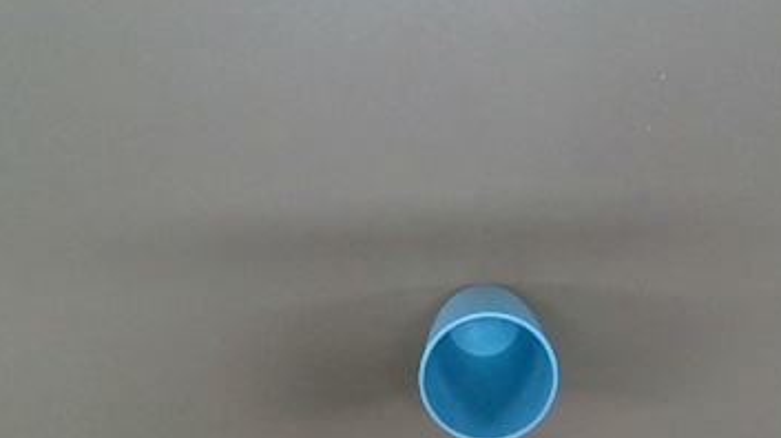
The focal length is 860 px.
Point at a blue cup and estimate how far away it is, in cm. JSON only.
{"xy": [487, 377], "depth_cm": 56.7}
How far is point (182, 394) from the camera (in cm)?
58.8
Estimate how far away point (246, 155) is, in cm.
54.1
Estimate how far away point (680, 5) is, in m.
0.518
